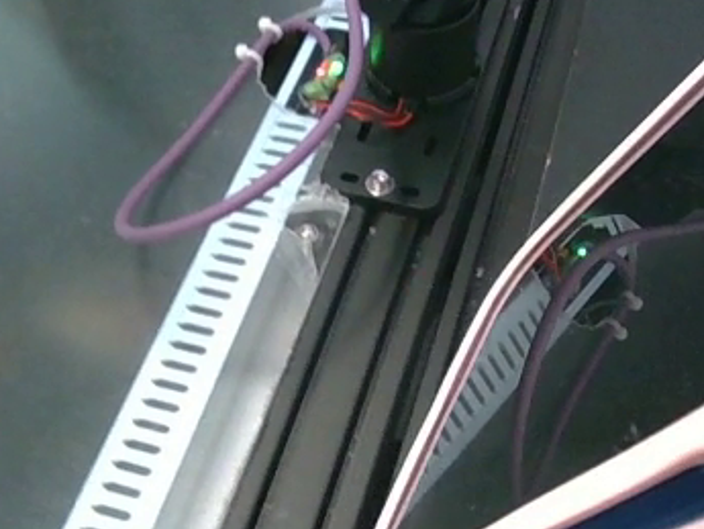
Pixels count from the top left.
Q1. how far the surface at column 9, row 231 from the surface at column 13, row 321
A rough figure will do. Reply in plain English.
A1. Around 0.06 m, point to point.

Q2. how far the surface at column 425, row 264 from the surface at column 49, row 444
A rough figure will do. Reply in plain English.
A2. Around 0.21 m, point to point.

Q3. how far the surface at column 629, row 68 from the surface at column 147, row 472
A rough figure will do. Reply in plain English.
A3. Around 0.37 m, point to point.

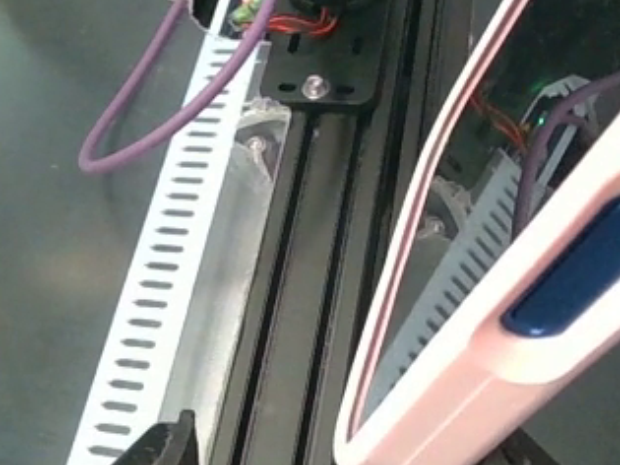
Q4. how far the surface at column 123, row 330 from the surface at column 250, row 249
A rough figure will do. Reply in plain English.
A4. Around 0.08 m, point to point.

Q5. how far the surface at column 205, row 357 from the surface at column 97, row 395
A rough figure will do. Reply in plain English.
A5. Around 0.06 m, point to point.

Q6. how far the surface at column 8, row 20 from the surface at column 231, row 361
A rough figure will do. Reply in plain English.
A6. Around 0.32 m, point to point.

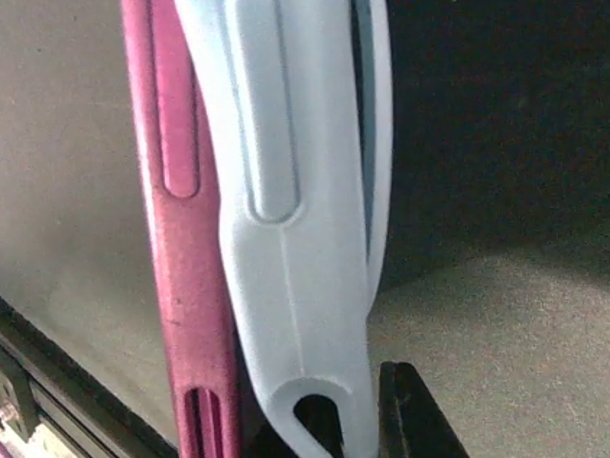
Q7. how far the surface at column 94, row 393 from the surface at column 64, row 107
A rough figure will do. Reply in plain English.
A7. Around 0.17 m, point to point.

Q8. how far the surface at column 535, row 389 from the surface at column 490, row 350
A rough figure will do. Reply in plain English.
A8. Around 0.01 m, point to point.

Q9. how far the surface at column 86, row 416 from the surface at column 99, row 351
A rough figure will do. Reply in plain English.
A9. Around 0.07 m, point to point.

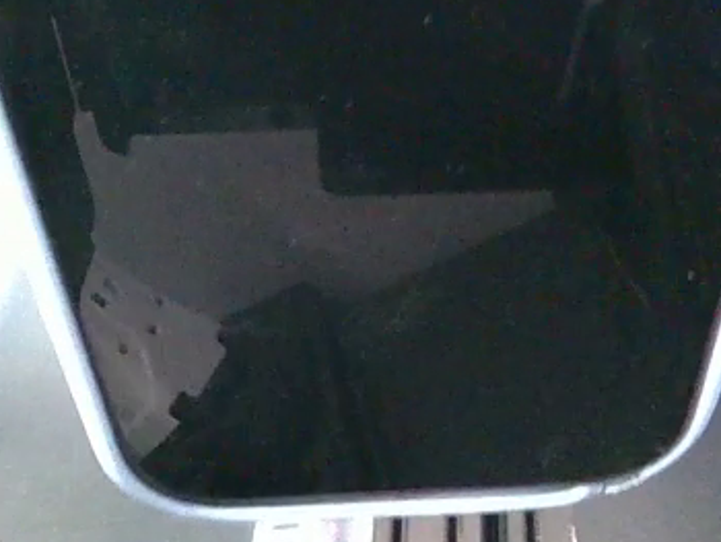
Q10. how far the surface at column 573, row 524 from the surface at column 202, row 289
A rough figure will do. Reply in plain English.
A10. Around 0.35 m, point to point.

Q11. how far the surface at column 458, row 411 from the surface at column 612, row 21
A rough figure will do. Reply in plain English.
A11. Around 0.05 m, point to point.

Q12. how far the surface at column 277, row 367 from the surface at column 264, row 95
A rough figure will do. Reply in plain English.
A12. Around 0.03 m, point to point.

